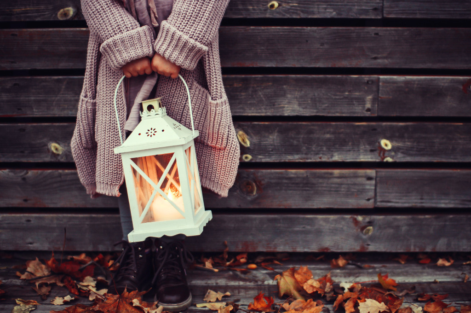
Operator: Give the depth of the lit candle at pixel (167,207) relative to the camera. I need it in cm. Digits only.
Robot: 90.4
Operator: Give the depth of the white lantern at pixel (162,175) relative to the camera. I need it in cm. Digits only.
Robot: 85.6
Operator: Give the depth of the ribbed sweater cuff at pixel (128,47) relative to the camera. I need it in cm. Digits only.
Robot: 89.4
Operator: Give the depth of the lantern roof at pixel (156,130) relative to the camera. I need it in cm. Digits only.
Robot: 85.8
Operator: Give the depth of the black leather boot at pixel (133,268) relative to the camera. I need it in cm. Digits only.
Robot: 106.2
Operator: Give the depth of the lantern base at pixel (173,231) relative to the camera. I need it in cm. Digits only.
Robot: 88.6
